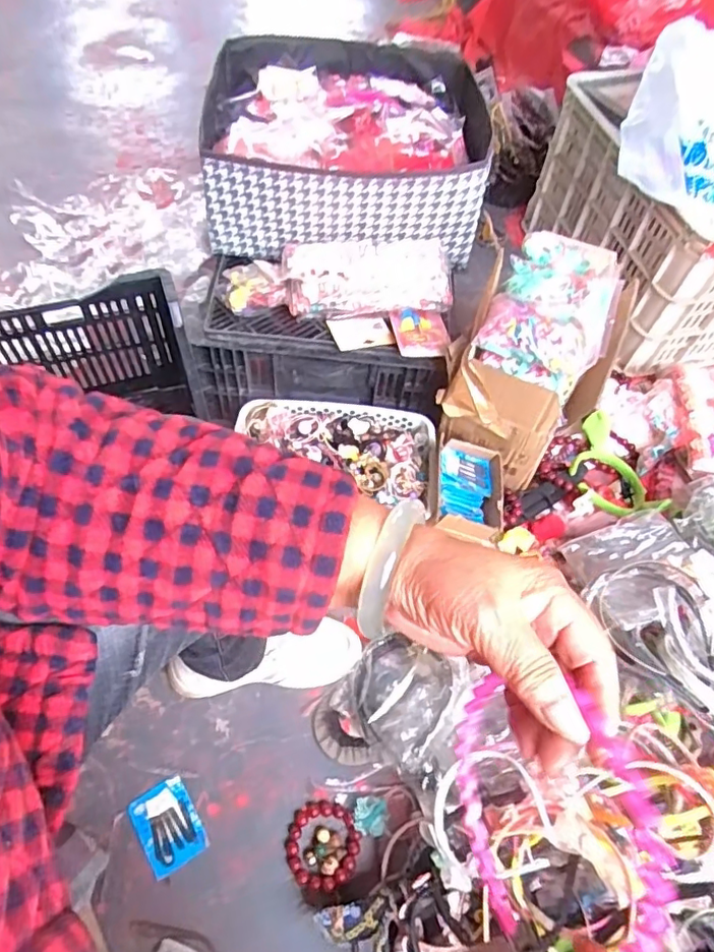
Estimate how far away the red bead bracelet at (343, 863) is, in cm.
66.2
